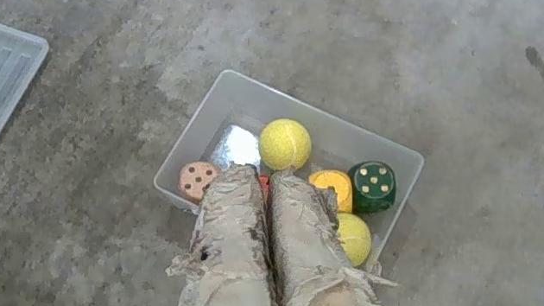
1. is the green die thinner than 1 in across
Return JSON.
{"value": false}
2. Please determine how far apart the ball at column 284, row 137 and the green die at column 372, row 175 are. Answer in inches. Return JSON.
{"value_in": 4.4}
